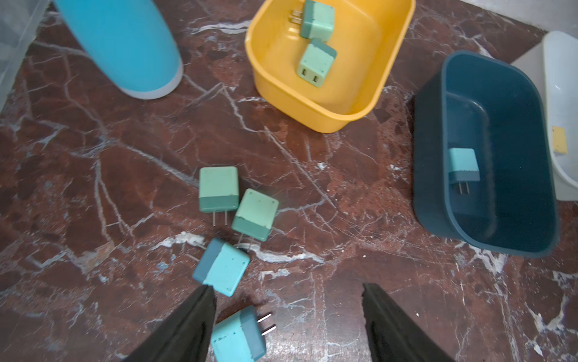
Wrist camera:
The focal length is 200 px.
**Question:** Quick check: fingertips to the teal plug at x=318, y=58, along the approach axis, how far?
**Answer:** Approximately 25.0 cm.

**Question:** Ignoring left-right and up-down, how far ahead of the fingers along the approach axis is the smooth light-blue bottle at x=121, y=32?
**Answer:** 15.1 cm forward.

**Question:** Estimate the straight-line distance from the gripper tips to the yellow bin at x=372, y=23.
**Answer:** The yellow bin at x=372, y=23 is 39.8 cm away.

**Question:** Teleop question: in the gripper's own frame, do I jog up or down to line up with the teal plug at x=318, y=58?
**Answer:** You'd move up.

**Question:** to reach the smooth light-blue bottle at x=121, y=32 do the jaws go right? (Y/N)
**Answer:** N

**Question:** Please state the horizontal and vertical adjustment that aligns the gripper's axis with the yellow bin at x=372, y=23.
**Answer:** Move 13.9 cm right and 15.2 cm up.

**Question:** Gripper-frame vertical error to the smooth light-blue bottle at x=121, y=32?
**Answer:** It's 11.6 cm up in the gripper's frame.

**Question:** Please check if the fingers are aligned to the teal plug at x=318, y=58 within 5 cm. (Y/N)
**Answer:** N

